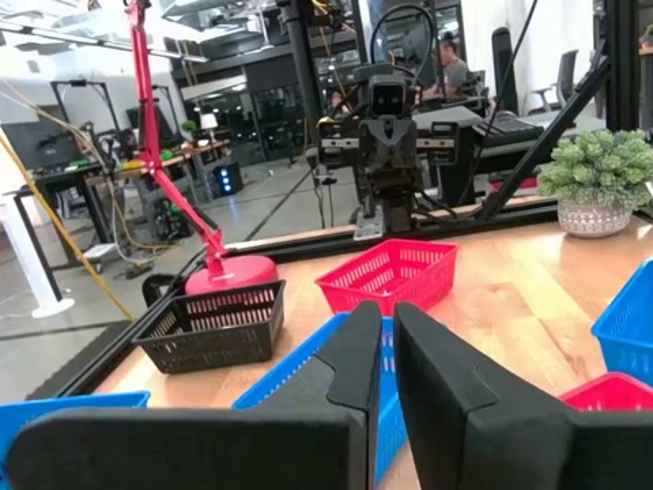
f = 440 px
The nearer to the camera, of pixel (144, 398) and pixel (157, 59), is pixel (144, 398).
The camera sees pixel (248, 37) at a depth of 4.70 m.
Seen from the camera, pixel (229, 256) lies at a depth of 0.84 m.
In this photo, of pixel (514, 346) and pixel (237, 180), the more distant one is pixel (237, 180).
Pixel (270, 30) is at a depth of 4.63 m.
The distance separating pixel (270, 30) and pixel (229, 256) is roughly 4.43 m.
